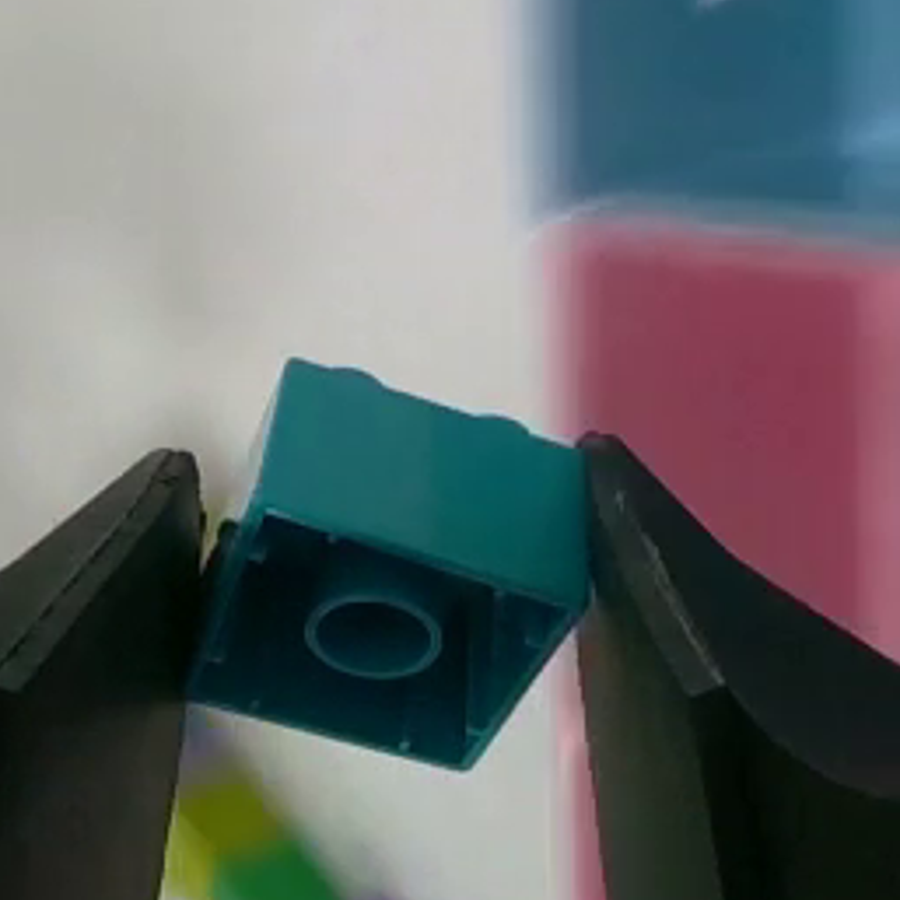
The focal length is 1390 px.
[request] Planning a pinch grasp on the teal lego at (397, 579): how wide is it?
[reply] Approximately 32 mm.
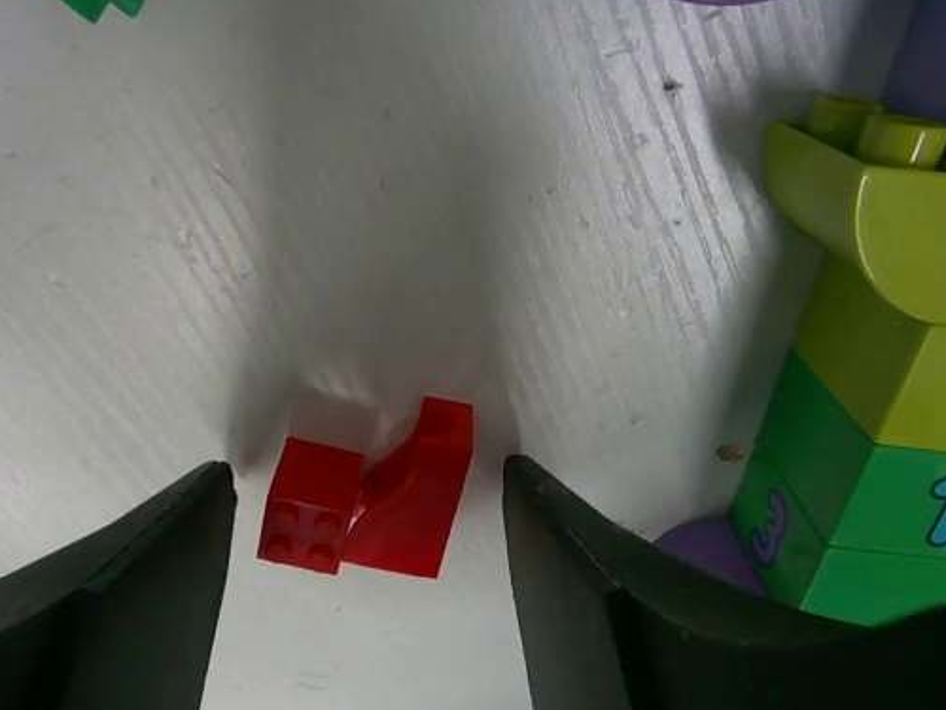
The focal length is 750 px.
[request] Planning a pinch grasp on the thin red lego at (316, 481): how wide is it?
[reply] Approximately 15 mm.
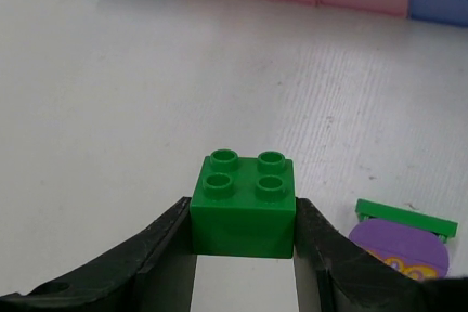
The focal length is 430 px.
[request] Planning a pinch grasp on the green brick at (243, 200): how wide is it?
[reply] Approximately 32 mm.
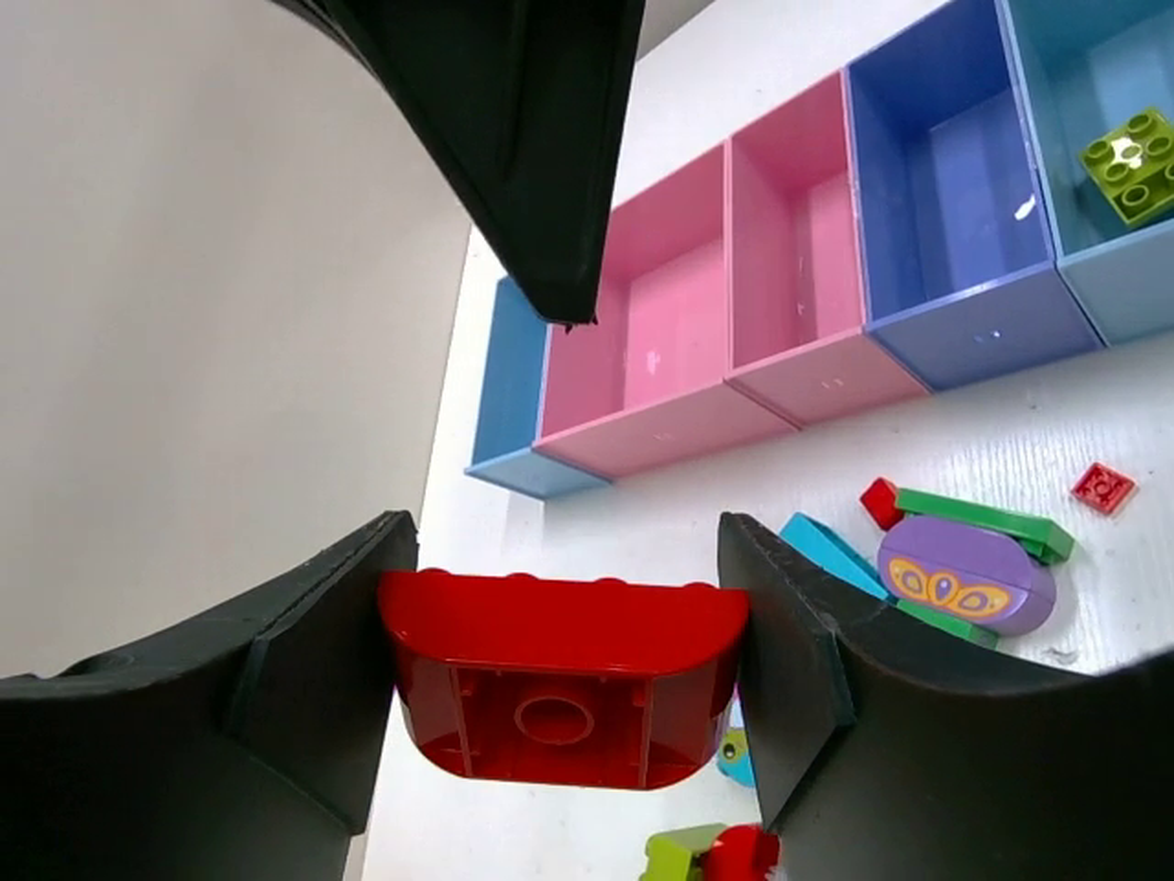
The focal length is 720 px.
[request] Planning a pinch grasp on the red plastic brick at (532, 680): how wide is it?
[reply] Approximately 34 mm.
